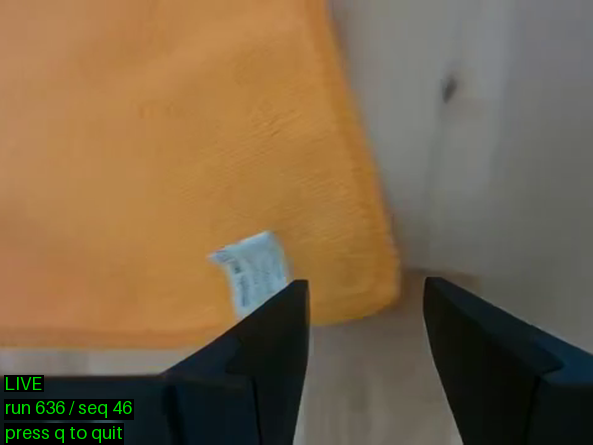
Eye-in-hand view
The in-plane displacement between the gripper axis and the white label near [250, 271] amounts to 3.4 centimeters left and 0.0 centimeters up.
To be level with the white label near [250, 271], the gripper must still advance 1.5 centimeters.
